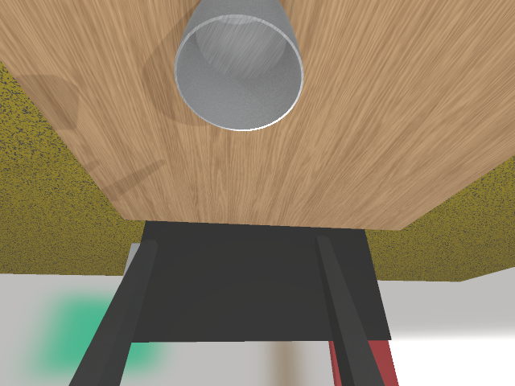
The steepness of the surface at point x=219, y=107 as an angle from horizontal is 87 deg.
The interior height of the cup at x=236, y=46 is 0.06 m.
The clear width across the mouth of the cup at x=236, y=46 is 0.08 m.
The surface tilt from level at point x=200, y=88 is 85 deg.
